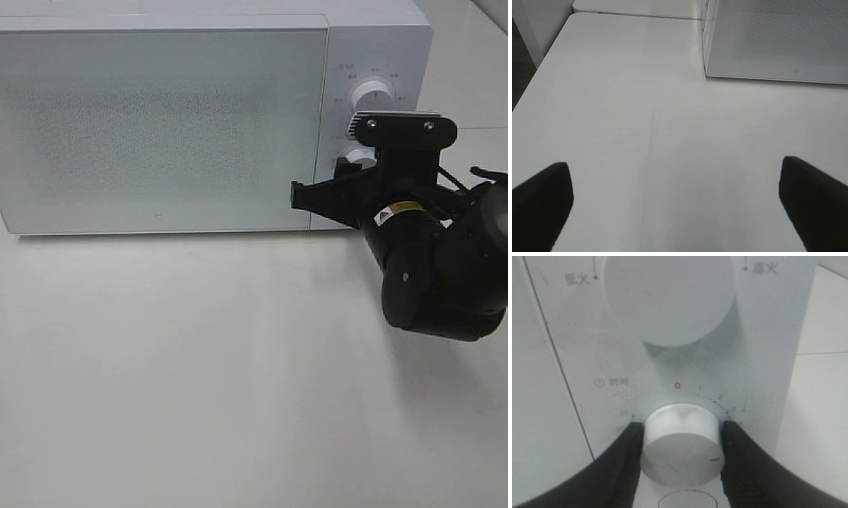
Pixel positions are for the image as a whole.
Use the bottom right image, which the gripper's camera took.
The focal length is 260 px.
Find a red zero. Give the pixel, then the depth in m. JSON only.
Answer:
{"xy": [677, 385], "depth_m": 0.111}

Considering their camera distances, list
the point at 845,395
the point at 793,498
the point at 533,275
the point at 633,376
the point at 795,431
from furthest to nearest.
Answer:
the point at 845,395 > the point at 795,431 > the point at 633,376 > the point at 533,275 > the point at 793,498

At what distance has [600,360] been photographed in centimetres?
10.4

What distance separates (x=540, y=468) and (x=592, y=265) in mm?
112

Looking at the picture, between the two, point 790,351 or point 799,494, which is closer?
point 799,494

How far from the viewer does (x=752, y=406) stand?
11.7 cm

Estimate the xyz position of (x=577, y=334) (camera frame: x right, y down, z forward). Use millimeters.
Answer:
(-38, -14, 98)

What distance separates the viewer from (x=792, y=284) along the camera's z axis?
0.09 meters

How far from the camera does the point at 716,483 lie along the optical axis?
146mm

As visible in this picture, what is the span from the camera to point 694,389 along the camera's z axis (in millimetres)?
112

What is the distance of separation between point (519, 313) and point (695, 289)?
0.214ft

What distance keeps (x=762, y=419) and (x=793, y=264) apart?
67mm

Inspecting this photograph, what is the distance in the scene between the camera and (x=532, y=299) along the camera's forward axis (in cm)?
9.2

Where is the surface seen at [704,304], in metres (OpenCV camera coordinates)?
(0.007, -0.019, 0.075)

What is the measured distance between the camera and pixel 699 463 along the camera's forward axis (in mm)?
110

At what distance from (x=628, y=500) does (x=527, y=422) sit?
0.212 feet

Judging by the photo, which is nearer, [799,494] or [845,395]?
[799,494]

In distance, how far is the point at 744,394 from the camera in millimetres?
114
